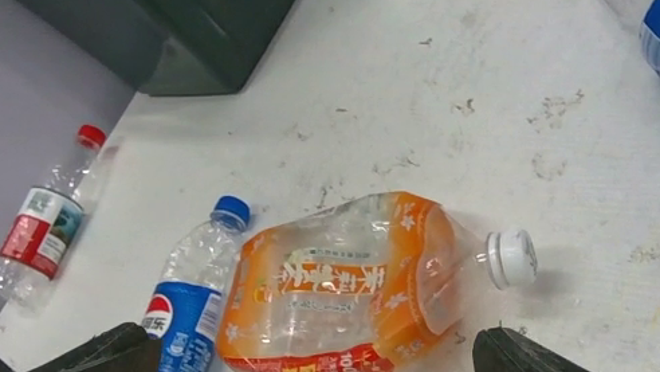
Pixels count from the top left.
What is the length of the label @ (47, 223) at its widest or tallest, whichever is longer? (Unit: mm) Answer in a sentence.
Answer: End to end, the label @ (47, 223) spans about 87 mm.
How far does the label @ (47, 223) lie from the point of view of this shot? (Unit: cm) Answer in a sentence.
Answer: The depth of the label @ (47, 223) is 65 cm.
